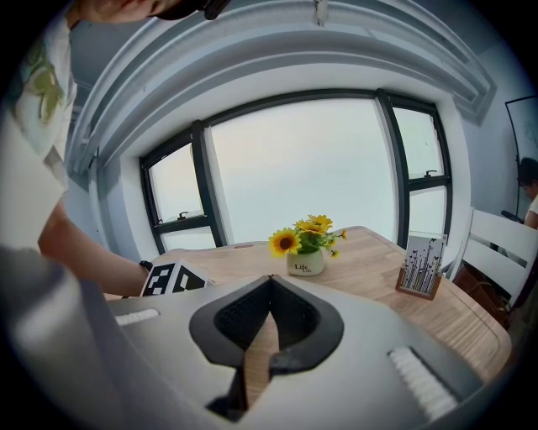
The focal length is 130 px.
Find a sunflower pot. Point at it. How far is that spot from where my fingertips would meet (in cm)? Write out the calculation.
Where the fingertips would meet: pixel (262, 272), depth ~ 10.7 cm
Sunflower pot: pixel (301, 264), depth ~ 36.5 cm
Ahead = object depth - fingertip depth = 36.5 - 10.7 = 25.8 cm
Right of the fingertips ~ 10.1 cm
Down from the fingertips ~ 10.5 cm
Straight-line distance = sqrt(ahead**2 + right**2 + down**2) = sqrt(25.8**2 + 10.1**2 + 10.5**2) = 29.6 cm
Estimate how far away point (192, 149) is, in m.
0.941
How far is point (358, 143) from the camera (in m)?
0.835
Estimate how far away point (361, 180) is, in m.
0.893
